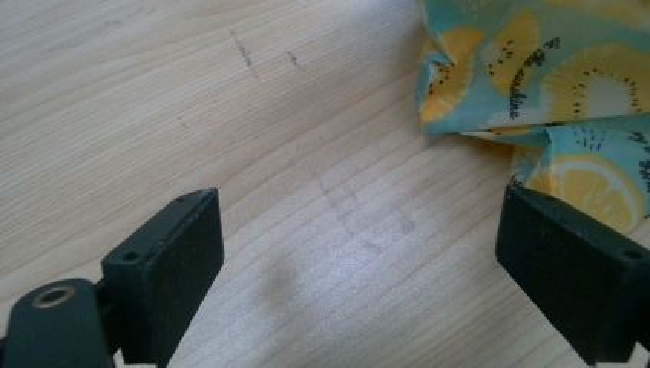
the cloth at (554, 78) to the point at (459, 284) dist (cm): 7.7
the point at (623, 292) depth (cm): 6.1
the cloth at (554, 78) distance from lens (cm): 10.8
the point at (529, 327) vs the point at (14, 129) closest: point at (529, 327)
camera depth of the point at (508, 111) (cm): 12.1
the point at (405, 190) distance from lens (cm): 13.6
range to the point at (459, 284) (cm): 12.0
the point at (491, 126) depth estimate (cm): 12.6
